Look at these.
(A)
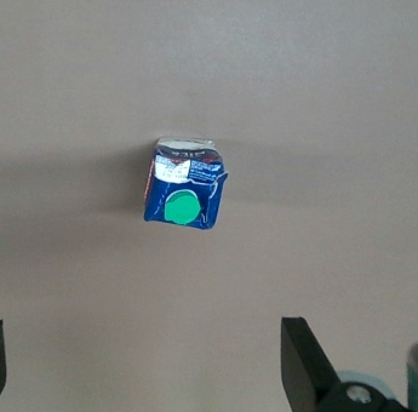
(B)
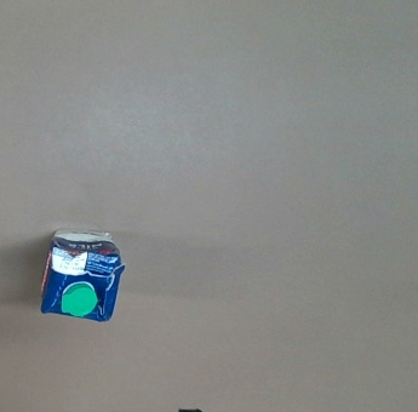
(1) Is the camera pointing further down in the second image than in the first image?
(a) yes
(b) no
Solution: b
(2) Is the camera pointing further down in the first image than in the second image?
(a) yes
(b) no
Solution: a
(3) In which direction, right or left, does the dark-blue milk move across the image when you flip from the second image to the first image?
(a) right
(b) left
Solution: a
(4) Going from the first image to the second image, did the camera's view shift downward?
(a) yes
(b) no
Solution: b
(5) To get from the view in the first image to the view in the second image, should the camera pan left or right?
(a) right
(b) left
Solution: a
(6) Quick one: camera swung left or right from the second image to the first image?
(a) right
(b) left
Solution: b
